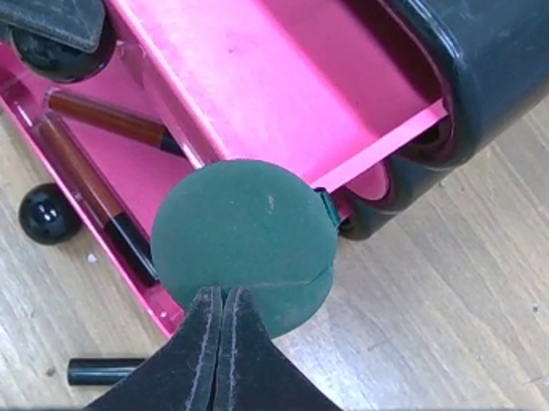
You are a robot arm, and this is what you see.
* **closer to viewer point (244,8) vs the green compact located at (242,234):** the green compact located at (242,234)
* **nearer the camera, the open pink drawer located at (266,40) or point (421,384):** the open pink drawer located at (266,40)
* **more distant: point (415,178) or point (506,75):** point (415,178)
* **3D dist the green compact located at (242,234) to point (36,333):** 20.6 centimetres
